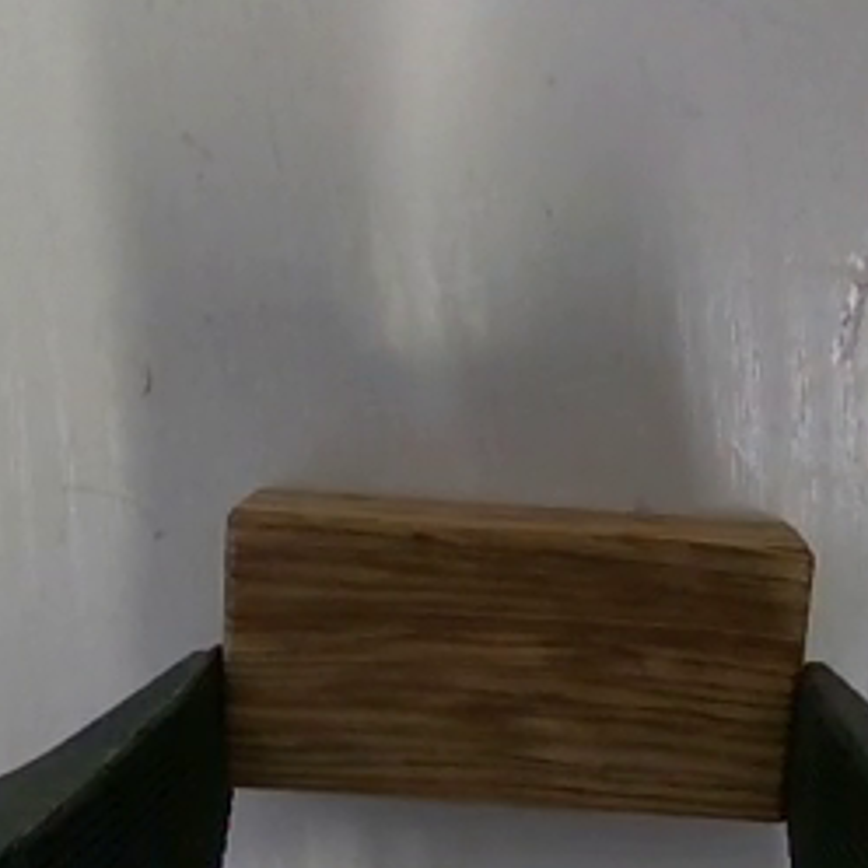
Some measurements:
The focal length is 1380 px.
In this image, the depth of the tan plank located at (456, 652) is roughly 139 mm.
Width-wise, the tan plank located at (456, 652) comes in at 30 mm.
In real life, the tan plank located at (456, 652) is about 58 mm long.
